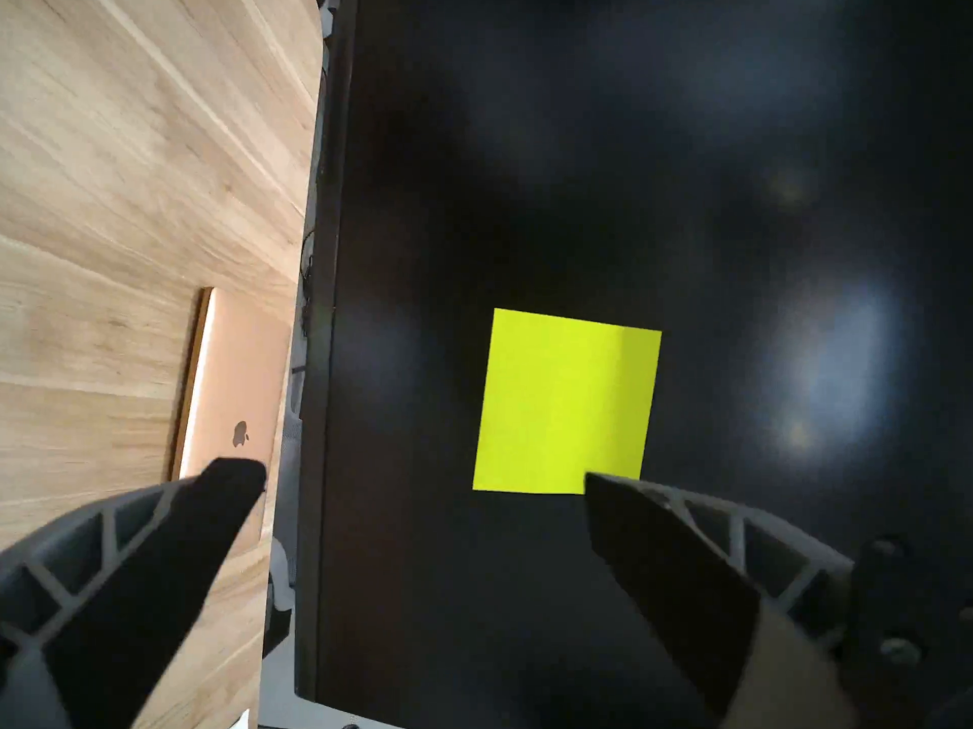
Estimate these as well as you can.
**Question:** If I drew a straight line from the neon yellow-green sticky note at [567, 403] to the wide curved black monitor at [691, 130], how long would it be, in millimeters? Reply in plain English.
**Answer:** Going straight from the neon yellow-green sticky note at [567, 403] to the wide curved black monitor at [691, 130] covers 133 mm.

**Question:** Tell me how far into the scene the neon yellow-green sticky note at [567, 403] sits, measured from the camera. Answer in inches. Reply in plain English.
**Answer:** Relative to the camera, the neon yellow-green sticky note at [567, 403] sits at a depth of 8.3 in.

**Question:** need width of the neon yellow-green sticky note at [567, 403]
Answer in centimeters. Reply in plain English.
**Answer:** The breadth of the neon yellow-green sticky note at [567, 403] is about 7.4 cm.

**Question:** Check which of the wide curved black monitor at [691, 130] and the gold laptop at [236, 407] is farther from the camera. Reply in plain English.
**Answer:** Comparing the wide curved black monitor at [691, 130] with the gold laptop at [236, 407], the object at greater depth is the gold laptop.

